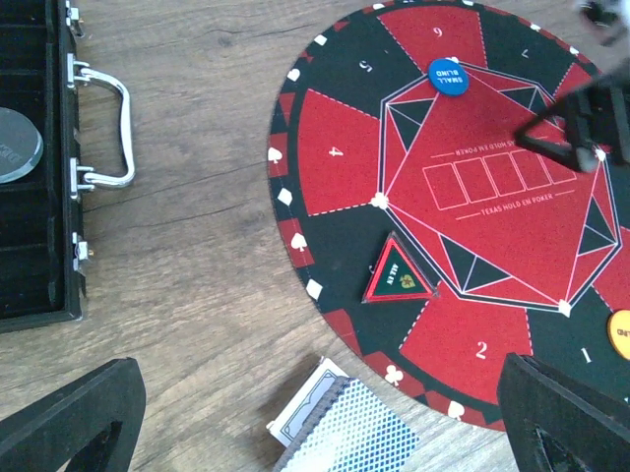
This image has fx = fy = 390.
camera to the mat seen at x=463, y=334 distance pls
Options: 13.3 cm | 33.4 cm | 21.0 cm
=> 33.4 cm
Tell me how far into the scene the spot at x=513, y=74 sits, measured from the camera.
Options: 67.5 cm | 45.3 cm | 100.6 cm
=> 45.3 cm
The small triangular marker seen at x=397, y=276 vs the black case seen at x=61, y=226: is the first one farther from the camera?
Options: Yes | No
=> Yes
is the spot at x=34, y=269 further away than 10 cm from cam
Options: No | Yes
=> Yes
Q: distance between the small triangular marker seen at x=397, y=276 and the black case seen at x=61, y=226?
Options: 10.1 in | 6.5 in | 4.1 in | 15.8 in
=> 10.1 in
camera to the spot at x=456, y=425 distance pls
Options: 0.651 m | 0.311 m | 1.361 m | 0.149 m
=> 0.311 m
